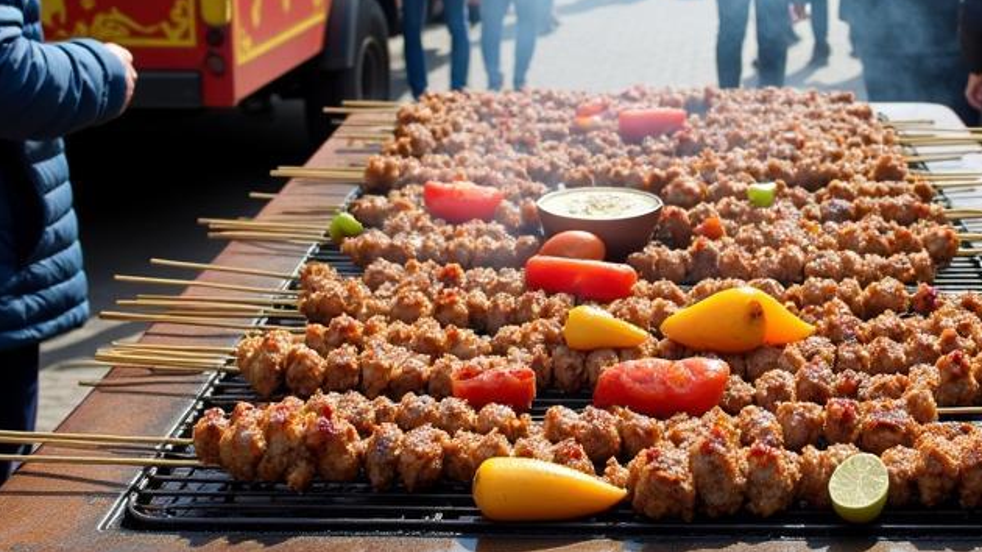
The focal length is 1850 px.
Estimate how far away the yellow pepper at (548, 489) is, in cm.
244.9
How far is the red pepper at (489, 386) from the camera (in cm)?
289.3
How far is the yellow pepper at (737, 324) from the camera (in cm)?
304.1
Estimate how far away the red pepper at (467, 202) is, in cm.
402.7
